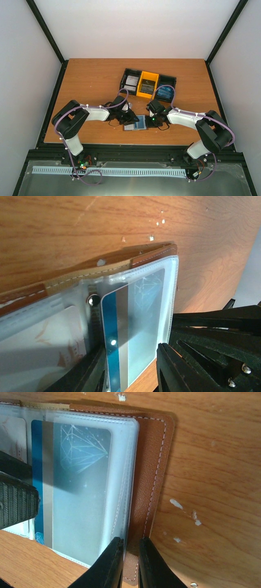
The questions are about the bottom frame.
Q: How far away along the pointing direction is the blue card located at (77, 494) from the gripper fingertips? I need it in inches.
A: About 0.5 inches.
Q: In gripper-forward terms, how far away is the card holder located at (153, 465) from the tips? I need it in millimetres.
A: 9 millimetres ahead.
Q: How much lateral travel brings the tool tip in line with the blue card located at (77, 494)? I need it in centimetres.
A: Probably 3.3 centimetres to the left.
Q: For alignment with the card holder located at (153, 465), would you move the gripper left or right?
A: The answer is right.
